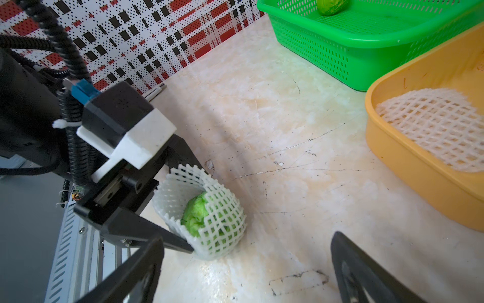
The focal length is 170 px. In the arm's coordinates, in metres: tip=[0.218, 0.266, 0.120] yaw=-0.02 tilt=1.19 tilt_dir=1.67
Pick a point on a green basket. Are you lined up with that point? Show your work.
Green basket: pixel (357, 43)
Spot straight below the gripper: (275, 273)
Gap right in the image ≈ 0.135 m
Gap up in the image ≈ 0.196 m
Image right, in the arm's axes = (cos(yaw), sin(yaw)) = (cos(-0.02), sin(-0.02)) = (1.000, -0.020)
Image up, in the arm's axes = (-sin(yaw), cos(yaw)) = (0.020, 1.000)
Move = gap right · image right + gap up · image up = 0.135 · (1.000, -0.020) + 0.196 · (0.020, 1.000) = (0.139, 0.193) m
Goal = tip + move = (0.218, 0.266) + (0.139, 0.193) = (0.357, 0.459) m
Distance to move = √(0.139² + 0.193²) = 0.238 m
Lined up (within 0.02 m)? 0.238 ≥ 0.02, so no
